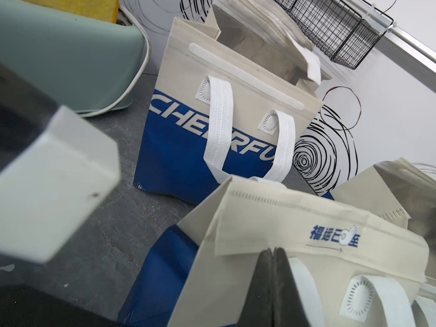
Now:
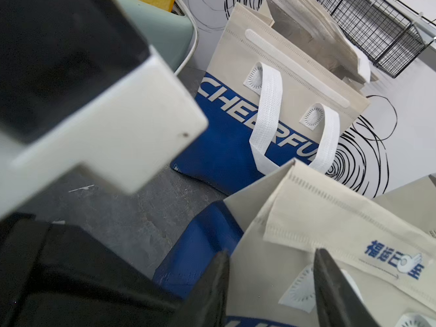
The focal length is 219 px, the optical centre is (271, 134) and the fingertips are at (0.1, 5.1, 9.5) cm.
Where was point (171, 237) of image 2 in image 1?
[139, 260]
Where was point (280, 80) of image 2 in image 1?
[230, 92]
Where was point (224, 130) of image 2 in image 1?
[183, 145]
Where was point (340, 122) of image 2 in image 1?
[296, 125]
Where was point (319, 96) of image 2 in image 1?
[273, 102]
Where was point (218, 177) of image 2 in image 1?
[183, 191]
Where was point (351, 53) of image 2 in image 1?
[302, 57]
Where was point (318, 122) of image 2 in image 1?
[276, 127]
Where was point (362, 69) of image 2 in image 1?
[311, 73]
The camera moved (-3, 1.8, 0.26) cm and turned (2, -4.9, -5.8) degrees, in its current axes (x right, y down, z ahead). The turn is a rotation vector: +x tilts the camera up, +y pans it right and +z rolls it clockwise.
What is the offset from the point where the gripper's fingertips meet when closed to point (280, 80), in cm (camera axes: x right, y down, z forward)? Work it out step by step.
Same point in image 1: (230, 92)
Lens distortion: small
With the camera's turn undone = (230, 92) rotated by (-2, 4.9, 5.8) degrees = (253, 97)
Disparity in x = 253 − 280 = -27 px
Pixels from centre = 253 − 271 = -18 px
Depth = (focal length × move right − pixels from centre × move ahead) / disparity = (219 × (-3) − (-18) × 0.26) / (-27) = (-657 − (-4.68)) / (-27) = -652.32 / (-27) = 24.2 cm
Right of the camera ≈ 1.0 cm
Down from the camera ≈ -5.5 cm
From the fingertips = (right, down, depth) − fingertips = (1.0, -5.5, 24.2) − (0.1, 5.1, 9.5) = (0.9, -10.6, 14.7) cm
Between the fingers? no
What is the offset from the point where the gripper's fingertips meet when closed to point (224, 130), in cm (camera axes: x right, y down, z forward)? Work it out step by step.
Same point in image 1: (183, 145)
Lens distortion: small
With the camera's turn undone = (183, 145) rotated by (-2, 4.9, 5.8) degrees = (203, 144)
Disparity in x = 203 − 224 = -21 px
Pixels from centre = 203 − 271 = -68 px
Depth = (focal length × move right − pixels from centre × move ahead) / disparity = (219 × (-3) − (-68) × 0.26) / (-21) = (-657 − (-17.68)) / (-21) = -639.32 / (-21) = 30.4 cm
Right of the camera = (x − centre x) × depth / focal length = (224 − 271) × 30.4 / 219 = -6.5 cm
Down from the camera = (y − centre y) × depth / focal length = (130 − 134) × 30.4 / 219 = -0.6 cm
From the fingertips = (right, down, depth) − fingertips = (-6.5, -0.6, 30.4) − (0.1, 5.1, 9.5) = (-6.6, -5.7, 20.9) cm
Between the fingers? no
